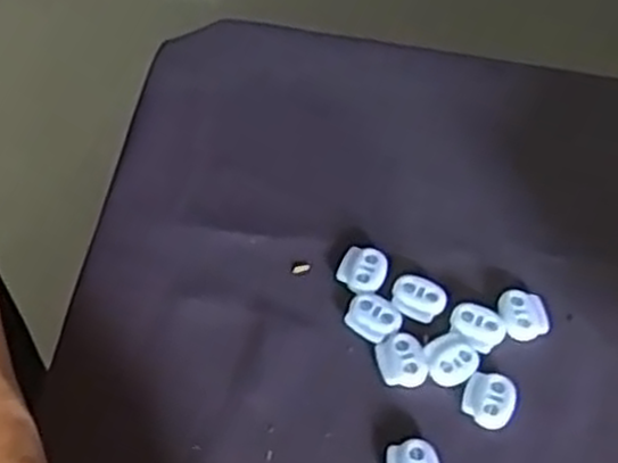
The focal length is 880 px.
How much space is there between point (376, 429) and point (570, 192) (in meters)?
0.148

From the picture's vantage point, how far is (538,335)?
368 millimetres

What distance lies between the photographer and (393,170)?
414mm

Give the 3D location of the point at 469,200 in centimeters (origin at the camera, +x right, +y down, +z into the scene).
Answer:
(7.4, -1.4, 40.9)

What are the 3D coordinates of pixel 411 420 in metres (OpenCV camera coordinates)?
(0.040, 0.073, 0.342)

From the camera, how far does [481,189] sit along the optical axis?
412 millimetres

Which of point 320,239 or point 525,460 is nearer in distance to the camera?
point 525,460

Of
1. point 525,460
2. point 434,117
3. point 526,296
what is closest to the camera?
point 525,460

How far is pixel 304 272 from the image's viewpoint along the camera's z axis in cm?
37.7

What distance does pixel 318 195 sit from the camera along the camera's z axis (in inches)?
15.76

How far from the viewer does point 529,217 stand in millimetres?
403

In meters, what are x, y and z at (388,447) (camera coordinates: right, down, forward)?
(0.030, 0.081, 0.332)

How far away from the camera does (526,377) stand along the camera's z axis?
358 millimetres

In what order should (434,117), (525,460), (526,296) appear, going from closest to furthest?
1. (525,460)
2. (526,296)
3. (434,117)

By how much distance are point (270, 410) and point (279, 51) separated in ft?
0.634

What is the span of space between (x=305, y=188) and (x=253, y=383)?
9.8 cm

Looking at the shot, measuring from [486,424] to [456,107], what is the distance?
16.2cm

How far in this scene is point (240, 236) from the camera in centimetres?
38.2

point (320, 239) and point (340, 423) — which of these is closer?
point (340, 423)

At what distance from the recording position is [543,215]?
0.403 m

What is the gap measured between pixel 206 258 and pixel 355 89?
0.123 m

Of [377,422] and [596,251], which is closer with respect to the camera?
[377,422]

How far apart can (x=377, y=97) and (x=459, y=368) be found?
0.150 metres
